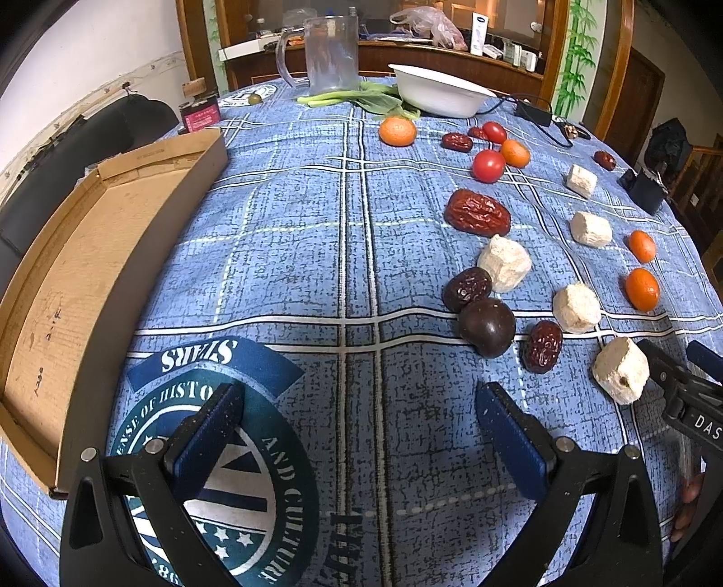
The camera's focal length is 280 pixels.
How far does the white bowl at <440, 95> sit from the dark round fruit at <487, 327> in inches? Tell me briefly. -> Straight line: 11.9 inches.
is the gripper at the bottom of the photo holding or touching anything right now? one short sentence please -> no, its jaws are open and there's nothing between them.
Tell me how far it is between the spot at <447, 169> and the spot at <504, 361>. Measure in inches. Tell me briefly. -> ~6.9 inches
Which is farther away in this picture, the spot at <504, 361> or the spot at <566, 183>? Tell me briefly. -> The spot at <566, 183> sits farther back.
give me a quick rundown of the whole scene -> a table with a blue denim-look cloth has small food items scattered on it, like wrinkled dark red dates, little orange and red fruits and pale chunky pieces. there's an open cardboard box on the left, and a white bowl, some green leafy stalks and a clear pitcher toward the back. an open black gripper reaches in from the bottom, and part of another one shows at the right edge.
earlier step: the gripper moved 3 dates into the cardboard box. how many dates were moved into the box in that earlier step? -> 3 dates
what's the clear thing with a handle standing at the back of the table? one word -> pitcher
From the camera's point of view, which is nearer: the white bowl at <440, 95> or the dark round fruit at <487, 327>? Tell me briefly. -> Pretty sure it's the dark round fruit.
